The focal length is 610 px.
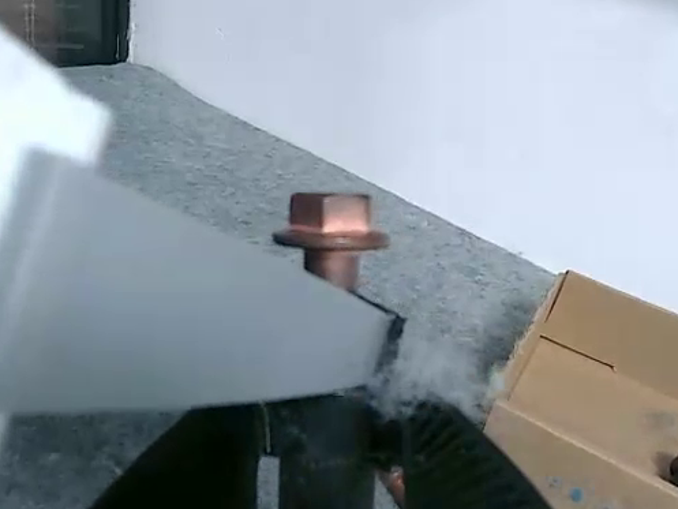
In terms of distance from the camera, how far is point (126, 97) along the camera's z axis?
2.149ft

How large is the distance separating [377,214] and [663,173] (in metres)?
0.219

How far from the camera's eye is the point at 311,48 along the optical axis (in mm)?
562

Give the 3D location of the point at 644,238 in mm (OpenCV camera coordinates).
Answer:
(220, -12, 434)

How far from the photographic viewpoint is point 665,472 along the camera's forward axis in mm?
307

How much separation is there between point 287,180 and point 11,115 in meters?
0.489

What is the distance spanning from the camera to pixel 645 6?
392mm

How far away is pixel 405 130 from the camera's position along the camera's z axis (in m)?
0.525

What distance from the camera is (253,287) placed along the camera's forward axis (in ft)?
0.270

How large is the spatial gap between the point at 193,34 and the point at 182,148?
0.524ft

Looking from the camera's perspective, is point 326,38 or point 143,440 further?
point 326,38

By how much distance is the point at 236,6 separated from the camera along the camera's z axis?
0.604 m

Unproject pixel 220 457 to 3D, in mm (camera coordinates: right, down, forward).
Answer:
(-18, 31, 94)

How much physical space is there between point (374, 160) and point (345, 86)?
7.0 cm

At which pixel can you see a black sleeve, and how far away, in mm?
[321,490], 107 mm

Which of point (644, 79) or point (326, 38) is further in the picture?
point (326, 38)

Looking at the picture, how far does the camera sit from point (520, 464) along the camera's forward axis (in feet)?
0.850

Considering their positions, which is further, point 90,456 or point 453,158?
point 453,158
